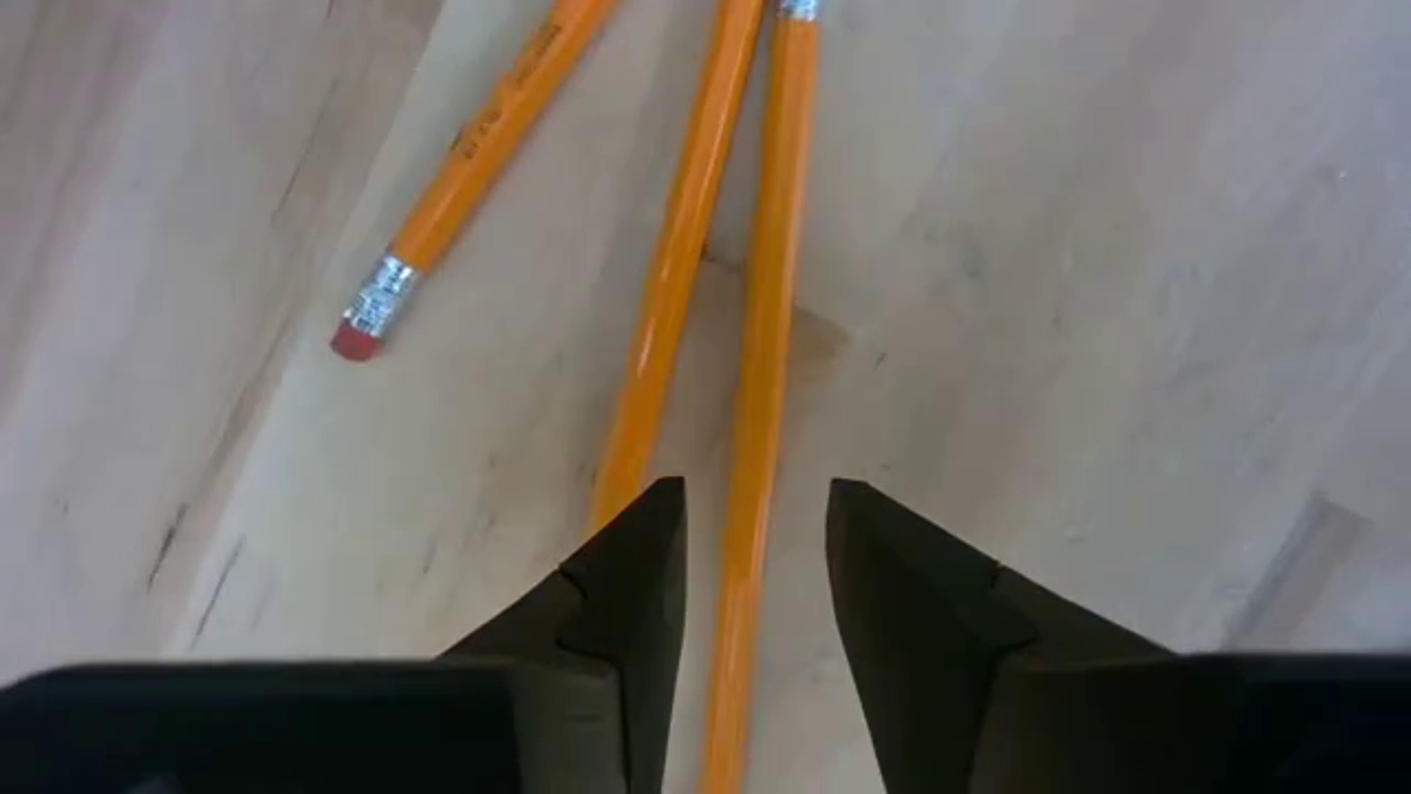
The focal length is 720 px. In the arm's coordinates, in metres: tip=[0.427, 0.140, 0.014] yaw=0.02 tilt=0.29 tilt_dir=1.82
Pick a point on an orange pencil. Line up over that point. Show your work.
Orange pencil: pixel (492, 133)
Spot straight below the gripper: (767, 491)
Gap right in the image ≈ -0.046 m
Gap up in the image ≈ 0.061 m
Image right, in the arm's axes = (cos(yaw), sin(yaw)) = (cos(0.02), sin(0.02)) = (1.000, 0.020)
Image up, in the arm's axes = (-sin(yaw), cos(yaw)) = (-0.020, 1.000)
Move = gap right * image right + gap up * image up = -0.046 * (1.000, 0.020) + 0.061 * (-0.020, 1.000) = (-0.047, 0.060) m
Target = tip + move = (0.427, 0.140) + (-0.047, 0.060) = (0.380, 0.200) m
Length of the move = sqrt((-0.047)^2 + 0.060^2) = 0.076 m
Lined up before the move (within 0.02 m)? 0.076 >= 0.02, so no
